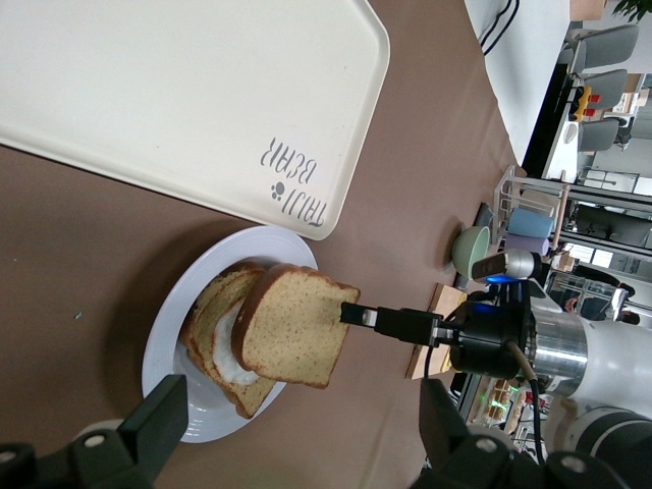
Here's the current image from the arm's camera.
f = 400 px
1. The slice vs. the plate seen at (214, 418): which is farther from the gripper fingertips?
plate
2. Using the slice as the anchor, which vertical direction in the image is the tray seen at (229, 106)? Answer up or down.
up
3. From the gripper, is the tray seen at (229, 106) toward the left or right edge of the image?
left
